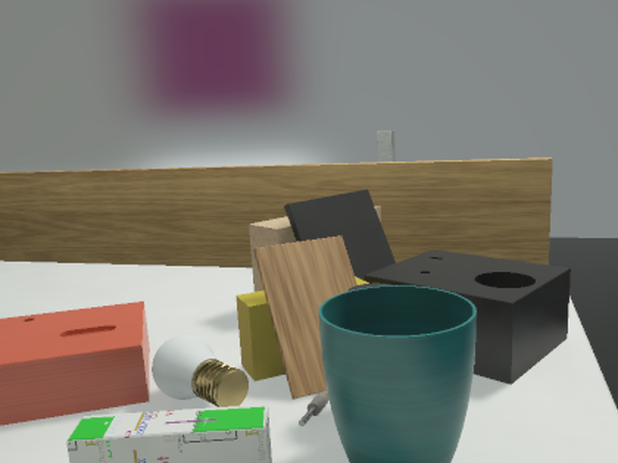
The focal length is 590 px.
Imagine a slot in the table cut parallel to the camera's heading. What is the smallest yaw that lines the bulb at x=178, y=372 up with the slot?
About 44 deg.
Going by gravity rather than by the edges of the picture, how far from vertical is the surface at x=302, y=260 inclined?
About 34 deg.
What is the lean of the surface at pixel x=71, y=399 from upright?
About 0 deg.
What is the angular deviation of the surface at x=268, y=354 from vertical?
About 0 deg.
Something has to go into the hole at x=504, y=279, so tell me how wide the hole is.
About 4 cm.
